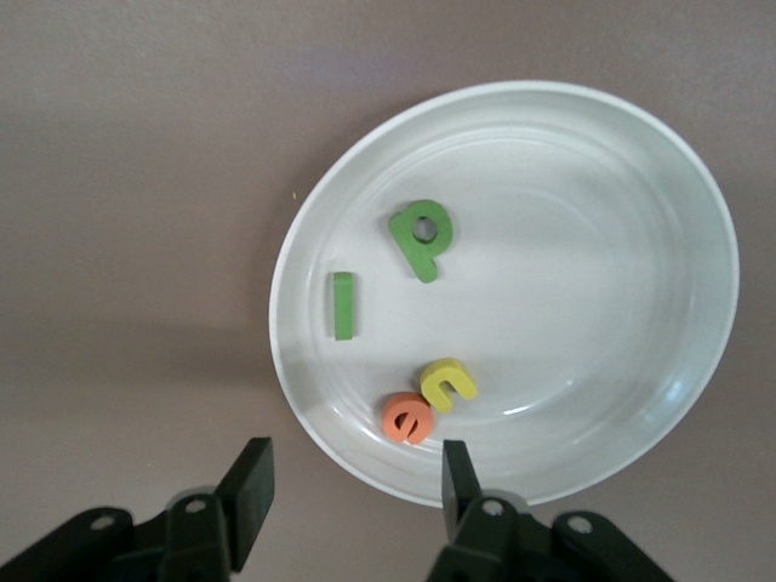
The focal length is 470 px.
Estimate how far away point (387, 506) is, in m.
0.269
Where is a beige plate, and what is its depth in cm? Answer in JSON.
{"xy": [608, 182], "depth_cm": 19.4}
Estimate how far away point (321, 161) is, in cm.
19.8
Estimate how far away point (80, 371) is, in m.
0.233
